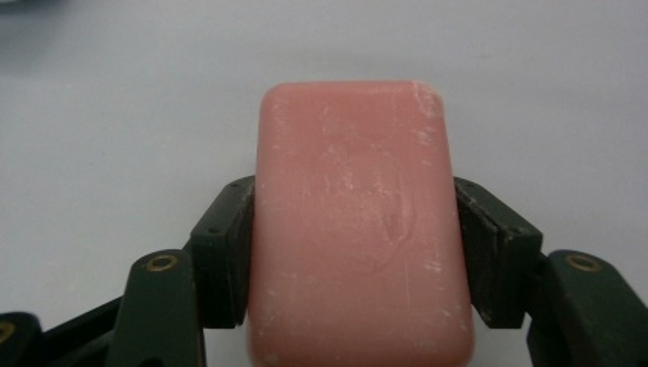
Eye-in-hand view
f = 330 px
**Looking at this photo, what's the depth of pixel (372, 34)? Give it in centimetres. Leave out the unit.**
15

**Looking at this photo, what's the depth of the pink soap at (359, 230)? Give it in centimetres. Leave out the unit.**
8

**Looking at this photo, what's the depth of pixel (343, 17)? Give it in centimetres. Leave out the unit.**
16

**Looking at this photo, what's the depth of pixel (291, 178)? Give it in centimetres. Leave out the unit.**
8

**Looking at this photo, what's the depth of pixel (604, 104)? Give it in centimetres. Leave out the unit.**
14

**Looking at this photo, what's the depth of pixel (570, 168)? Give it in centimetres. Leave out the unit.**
13

